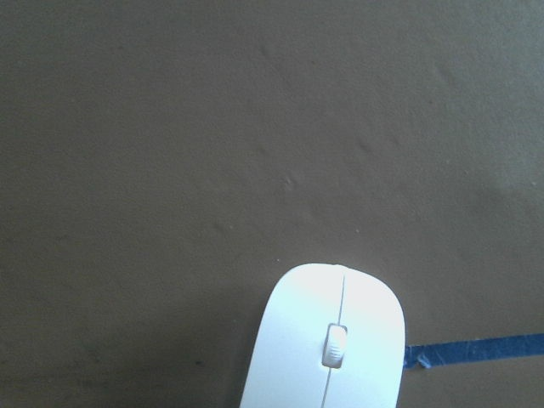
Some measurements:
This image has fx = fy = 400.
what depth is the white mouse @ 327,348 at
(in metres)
0.137 metres, roughly.
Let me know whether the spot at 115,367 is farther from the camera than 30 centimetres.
nope
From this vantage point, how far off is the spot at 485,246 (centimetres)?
Somewhere near 16.7 centimetres.
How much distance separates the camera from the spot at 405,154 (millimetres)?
Maybe 163 millimetres.
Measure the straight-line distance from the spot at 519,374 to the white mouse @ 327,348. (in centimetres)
Looks like 9.9 centimetres.
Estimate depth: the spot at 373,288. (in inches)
5.7 inches or so.
